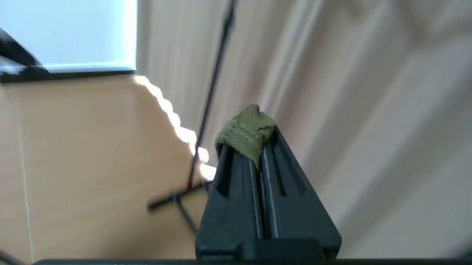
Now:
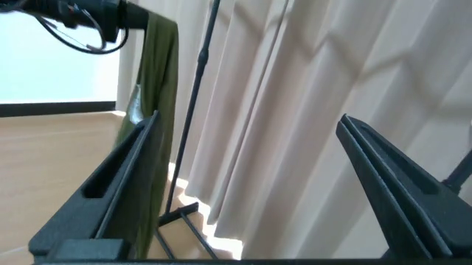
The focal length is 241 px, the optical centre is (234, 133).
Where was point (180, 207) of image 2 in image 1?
[201, 179]
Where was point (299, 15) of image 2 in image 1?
out of view
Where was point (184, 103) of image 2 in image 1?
[205, 70]
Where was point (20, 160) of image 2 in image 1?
[45, 129]
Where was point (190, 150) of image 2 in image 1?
[212, 120]
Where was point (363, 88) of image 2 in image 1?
[427, 55]
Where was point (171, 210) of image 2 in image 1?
[193, 183]
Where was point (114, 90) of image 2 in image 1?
[133, 52]
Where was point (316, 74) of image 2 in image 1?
[366, 37]
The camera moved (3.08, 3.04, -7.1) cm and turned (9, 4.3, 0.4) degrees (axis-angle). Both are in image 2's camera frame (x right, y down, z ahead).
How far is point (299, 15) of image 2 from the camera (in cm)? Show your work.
Same point in image 1: out of view, so can't triangulate
Depth by eye ≈ 64.4 cm
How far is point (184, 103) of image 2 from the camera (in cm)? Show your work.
Same point in image 1: (205, 70)
Lens distortion: small
Corrected for the turn = (205, 70) rotated by (-9, -4.3, -0.4) degrees = (187, 109)
Parallax in y = 109 - 103 = 6 px, too small to triangulate
Depth by eye ≈ 106.9 cm
